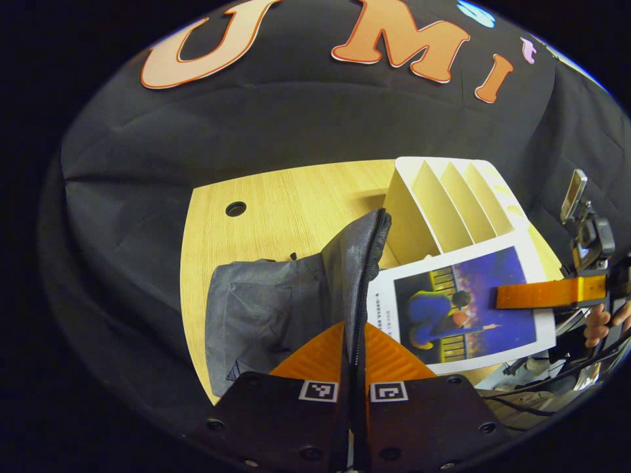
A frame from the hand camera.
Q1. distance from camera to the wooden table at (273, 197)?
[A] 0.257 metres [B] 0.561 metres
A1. [B]

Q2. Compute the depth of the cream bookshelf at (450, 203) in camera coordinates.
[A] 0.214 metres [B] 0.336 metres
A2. [B]

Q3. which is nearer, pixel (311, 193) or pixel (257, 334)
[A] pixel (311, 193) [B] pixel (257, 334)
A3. [B]

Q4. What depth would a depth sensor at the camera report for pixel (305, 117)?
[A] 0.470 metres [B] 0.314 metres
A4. [A]

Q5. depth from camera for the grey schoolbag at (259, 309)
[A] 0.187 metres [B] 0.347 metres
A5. [B]

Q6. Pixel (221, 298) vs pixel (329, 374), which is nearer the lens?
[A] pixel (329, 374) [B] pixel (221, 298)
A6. [A]

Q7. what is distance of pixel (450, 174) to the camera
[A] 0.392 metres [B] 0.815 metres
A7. [A]

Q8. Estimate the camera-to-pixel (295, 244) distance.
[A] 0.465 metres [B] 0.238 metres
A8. [A]

